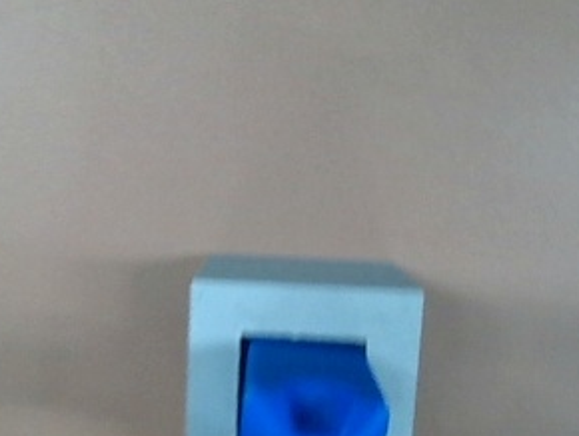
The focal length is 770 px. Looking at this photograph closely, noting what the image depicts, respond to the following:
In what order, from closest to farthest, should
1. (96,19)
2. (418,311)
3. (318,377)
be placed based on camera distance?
1. (318,377)
2. (418,311)
3. (96,19)

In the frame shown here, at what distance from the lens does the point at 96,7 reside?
36.4 cm

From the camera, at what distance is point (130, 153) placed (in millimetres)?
371

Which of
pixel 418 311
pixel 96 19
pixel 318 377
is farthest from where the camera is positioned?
pixel 96 19

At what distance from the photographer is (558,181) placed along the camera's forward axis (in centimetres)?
38.2

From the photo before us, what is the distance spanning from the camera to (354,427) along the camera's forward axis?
0.760 feet

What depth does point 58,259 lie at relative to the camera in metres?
0.374

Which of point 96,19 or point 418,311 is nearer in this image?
point 418,311

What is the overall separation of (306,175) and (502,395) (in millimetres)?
146

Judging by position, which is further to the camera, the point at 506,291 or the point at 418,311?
the point at 506,291

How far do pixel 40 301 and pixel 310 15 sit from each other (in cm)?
19.2

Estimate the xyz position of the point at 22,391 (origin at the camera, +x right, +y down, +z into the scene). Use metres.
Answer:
(-0.137, 0.089, 0.380)

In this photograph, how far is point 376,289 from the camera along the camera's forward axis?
30.7 centimetres

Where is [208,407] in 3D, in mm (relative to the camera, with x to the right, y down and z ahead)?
(-33, 76, 304)

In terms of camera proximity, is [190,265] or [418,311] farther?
[190,265]

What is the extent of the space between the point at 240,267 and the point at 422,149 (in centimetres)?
10.7

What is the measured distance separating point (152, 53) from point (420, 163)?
13.8 cm

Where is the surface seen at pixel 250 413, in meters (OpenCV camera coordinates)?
(-0.012, 0.060, 0.234)

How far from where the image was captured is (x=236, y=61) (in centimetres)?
36.9

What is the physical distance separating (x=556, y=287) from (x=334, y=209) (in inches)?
4.47

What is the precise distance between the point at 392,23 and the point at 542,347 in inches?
6.79

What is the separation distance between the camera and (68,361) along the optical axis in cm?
38.0

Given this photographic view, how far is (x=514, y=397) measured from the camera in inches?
15.37
